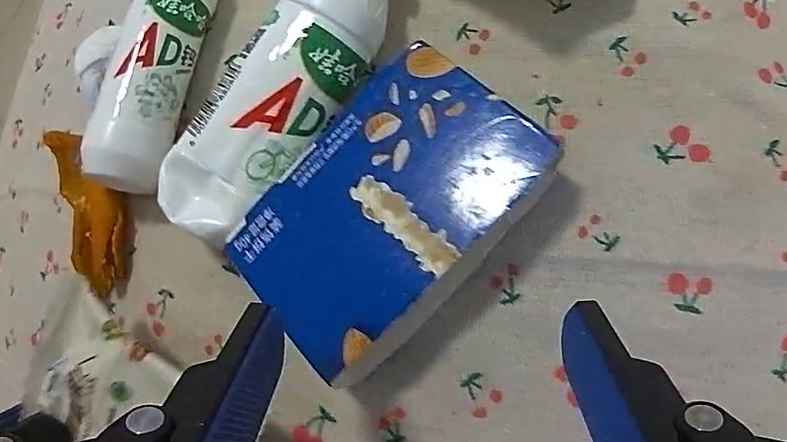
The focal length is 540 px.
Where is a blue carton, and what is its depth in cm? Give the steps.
Position in the image: (403, 195)
Edges: (314, 146), (462, 280)
Size in pixels = sqrt((462 - 314)^2 + (280 - 146)^2) = 200 px
Physical size ≈ 5.9 cm
Depth = focal length * physical size / size in pixels = 540 * 5.9 / 200 = 15.9 cm
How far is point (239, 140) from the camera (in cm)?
16.3
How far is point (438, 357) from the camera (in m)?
0.157
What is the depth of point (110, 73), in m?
0.182
